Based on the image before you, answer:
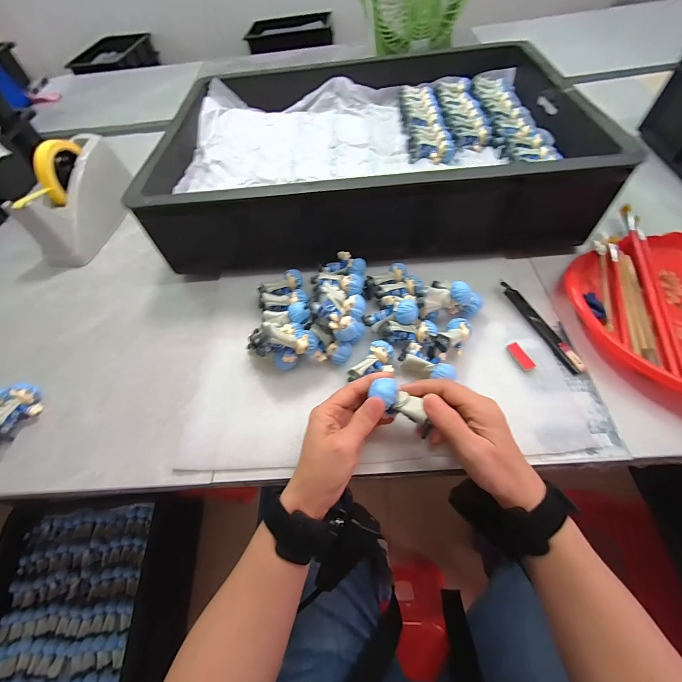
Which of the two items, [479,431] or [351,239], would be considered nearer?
[479,431]

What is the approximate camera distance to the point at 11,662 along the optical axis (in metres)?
0.694

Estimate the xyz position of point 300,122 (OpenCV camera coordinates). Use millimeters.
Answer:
(-73, -394, 575)

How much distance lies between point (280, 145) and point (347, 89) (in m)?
0.174

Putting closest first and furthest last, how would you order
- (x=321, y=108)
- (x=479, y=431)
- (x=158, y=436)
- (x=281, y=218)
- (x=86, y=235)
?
(x=479, y=431)
(x=158, y=436)
(x=281, y=218)
(x=86, y=235)
(x=321, y=108)

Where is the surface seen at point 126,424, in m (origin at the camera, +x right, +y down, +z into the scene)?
(-0.242, 0.094, 0.358)

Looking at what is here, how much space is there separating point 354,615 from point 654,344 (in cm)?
47.6

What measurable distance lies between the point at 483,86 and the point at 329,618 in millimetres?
844

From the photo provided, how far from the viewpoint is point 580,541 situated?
240mm

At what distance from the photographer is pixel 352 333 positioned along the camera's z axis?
1.130ft

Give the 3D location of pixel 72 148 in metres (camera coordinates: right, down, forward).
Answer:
(-0.426, -0.306, 0.506)

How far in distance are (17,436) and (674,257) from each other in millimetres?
851

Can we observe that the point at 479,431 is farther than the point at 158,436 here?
No

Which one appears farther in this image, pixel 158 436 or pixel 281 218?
pixel 281 218

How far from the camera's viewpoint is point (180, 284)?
0.465 meters

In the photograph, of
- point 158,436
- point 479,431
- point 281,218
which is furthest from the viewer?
point 281,218

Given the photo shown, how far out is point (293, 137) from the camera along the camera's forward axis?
0.551 metres

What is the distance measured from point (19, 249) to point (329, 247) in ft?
1.806

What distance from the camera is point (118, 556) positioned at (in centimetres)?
78.7

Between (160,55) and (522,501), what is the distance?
8.720 ft

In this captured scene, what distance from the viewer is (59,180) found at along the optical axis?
1.592 feet

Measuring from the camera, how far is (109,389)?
0.384 metres

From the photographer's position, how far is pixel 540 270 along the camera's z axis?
0.428 m
